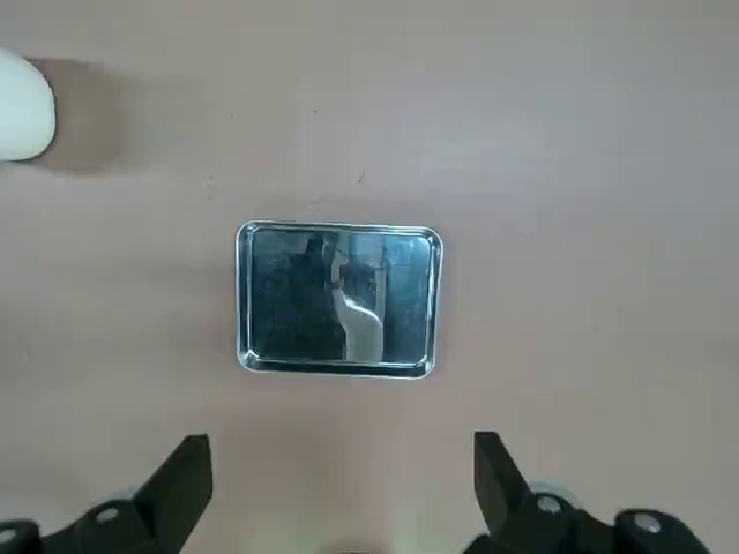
> Should the TCP slide left or right to align with the metal tray near (337, 299)?
left
> From where this photo was taken, how far away is the metal tray near (337, 299), in cm?
59.7
